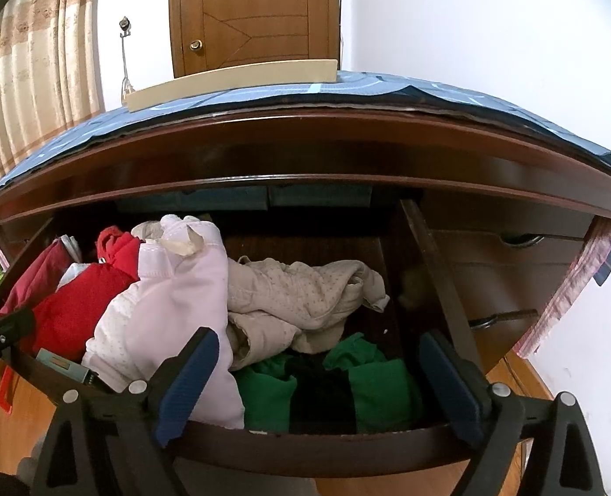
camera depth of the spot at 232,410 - 9.3 cm
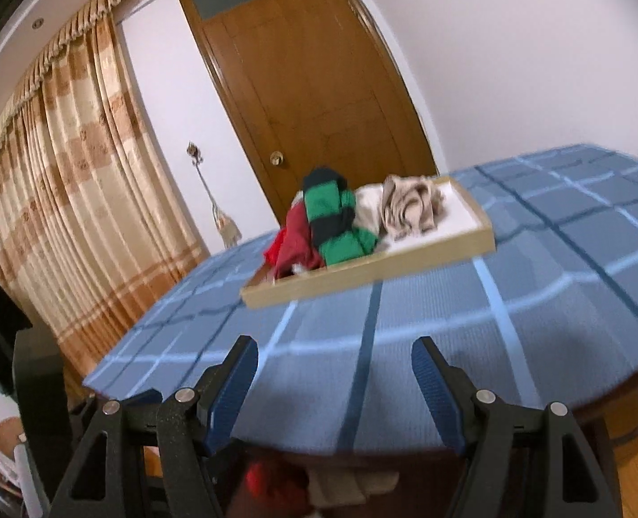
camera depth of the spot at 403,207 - 32.0 cm
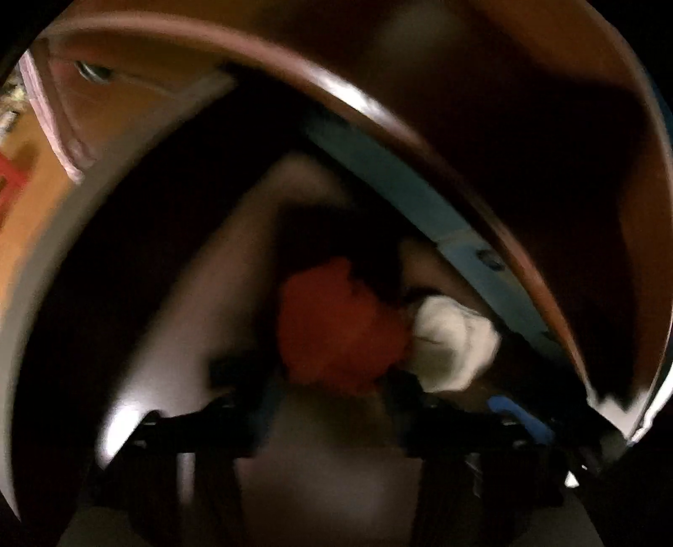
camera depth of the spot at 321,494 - 11.3 cm
